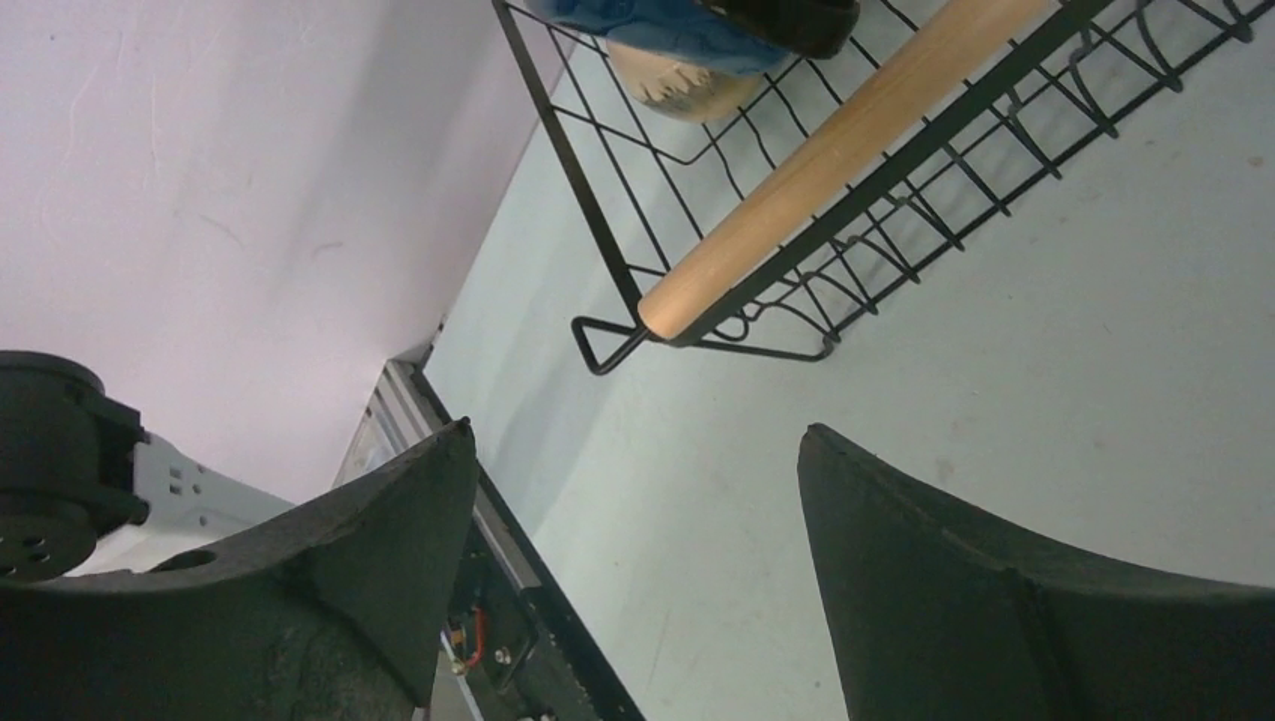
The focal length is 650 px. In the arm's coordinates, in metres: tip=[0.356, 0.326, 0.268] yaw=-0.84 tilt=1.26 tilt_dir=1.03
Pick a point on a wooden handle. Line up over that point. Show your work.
Wooden handle: pixel (972, 29)
Where the gripper would land: (975, 482)
Offset right in the picture ≈ 0.069 m
Offset up in the picture ≈ 0.104 m
Picture right, in the arm's axes = (cos(yaw), sin(yaw)) = (cos(-0.84), sin(-0.84)) = (0.667, -0.745)
Picture up, in the arm's axes = (-sin(yaw), cos(yaw)) = (0.745, 0.667)
Move = offset right × picture right + offset up × picture up = 0.069 × (0.667, -0.745) + 0.104 × (0.745, 0.667) = (0.124, 0.018) m
New position = tip + move = (0.356, 0.326) + (0.124, 0.018) = (0.480, 0.344) m
Length of the move = √(0.124² + 0.018²) = 0.125 m
Lined up before moving (within 0.02 m)? 0.125 ≥ 0.02, so no
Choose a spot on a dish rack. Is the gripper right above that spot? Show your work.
Dish rack: pixel (1108, 51)
Where the gripper would land: (975, 482)
Offset right in the picture ≈ 0.089 m
Offset up in the picture ≈ 0.197 m
Picture right, in the arm's axes = (cos(yaw), sin(yaw)) = (cos(-0.84), sin(-0.84)) = (0.667, -0.745)
Picture up, in the arm's axes = (-sin(yaw), cos(yaw)) = (0.745, 0.667)
Move = offset right × picture right + offset up × picture up = 0.089 × (0.667, -0.745) + 0.197 × (0.745, 0.667) = (0.206, 0.065) m
New position = tip + move = (0.356, 0.326) + (0.206, 0.065) = (0.562, 0.391) m
Length of the move = √(0.206² + 0.065²) = 0.216 m
Lined up (within 0.02 m)? 0.216 ≥ 0.02, so no
